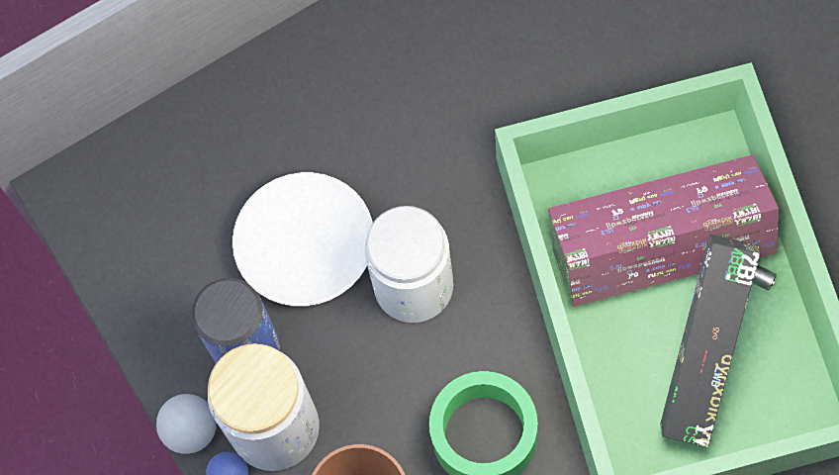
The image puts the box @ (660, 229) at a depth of 5 feet.
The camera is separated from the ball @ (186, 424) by 5 feet.
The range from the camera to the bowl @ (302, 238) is 6 feet.
